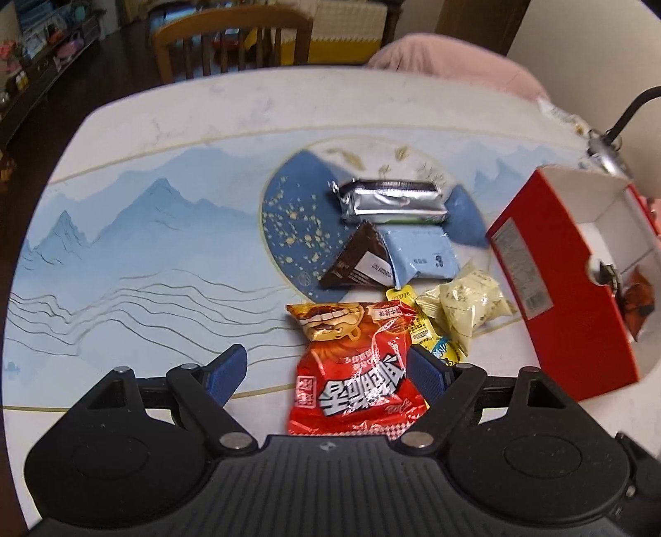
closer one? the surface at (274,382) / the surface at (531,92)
the surface at (274,382)
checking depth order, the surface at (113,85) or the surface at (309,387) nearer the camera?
the surface at (309,387)
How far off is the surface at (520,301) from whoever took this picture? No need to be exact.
about 27 cm
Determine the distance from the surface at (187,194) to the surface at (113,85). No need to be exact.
about 256 cm
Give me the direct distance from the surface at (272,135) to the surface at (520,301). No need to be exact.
about 34 cm
